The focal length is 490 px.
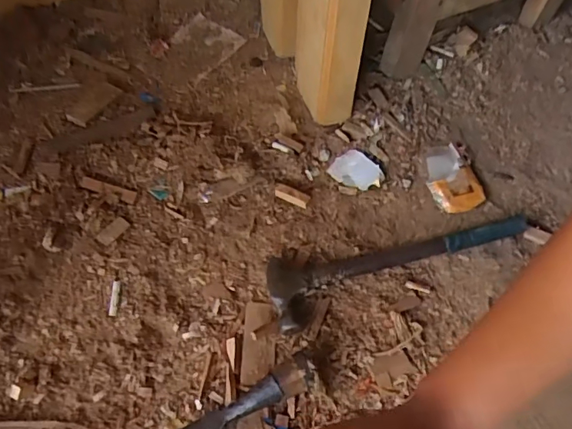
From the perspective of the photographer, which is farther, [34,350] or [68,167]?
[68,167]

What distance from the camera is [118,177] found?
0.707m

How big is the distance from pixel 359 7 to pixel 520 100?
0.354m

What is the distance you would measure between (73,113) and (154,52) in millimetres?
193

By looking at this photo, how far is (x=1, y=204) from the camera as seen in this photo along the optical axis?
2.243 ft

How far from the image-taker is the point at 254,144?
2.393ft

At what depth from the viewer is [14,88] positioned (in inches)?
32.08

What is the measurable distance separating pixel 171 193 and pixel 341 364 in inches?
13.11

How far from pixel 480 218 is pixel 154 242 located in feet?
1.444

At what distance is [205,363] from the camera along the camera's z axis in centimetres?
55.2

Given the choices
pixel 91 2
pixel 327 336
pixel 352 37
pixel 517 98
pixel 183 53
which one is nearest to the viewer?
pixel 327 336

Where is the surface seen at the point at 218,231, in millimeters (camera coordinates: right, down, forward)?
(-91, 23, 658)

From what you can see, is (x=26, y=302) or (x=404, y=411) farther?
(x=26, y=302)

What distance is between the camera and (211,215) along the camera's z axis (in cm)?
67.2

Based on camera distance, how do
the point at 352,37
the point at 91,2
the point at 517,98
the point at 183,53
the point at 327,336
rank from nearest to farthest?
1. the point at 327,336
2. the point at 352,37
3. the point at 517,98
4. the point at 183,53
5. the point at 91,2

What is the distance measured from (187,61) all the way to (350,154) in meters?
0.361

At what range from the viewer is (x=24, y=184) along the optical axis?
70.0cm

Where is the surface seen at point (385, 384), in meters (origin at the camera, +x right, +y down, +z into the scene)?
(0.109, 0.185, 0.532)

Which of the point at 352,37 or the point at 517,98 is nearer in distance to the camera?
the point at 352,37

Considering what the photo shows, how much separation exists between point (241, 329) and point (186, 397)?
0.309 feet

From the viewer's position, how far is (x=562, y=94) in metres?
0.803

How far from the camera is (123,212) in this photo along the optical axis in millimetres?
678

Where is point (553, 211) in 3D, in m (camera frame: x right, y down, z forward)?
(0.376, -0.005, 0.684)
